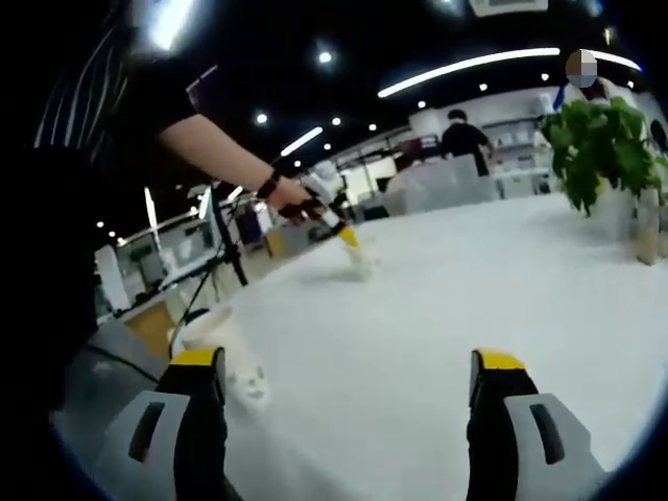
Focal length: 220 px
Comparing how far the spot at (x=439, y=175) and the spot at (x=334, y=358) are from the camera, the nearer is the spot at (x=334, y=358).
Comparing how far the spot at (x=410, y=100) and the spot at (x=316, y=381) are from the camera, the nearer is the spot at (x=316, y=381).
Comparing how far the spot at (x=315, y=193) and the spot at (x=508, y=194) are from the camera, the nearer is the spot at (x=315, y=193).
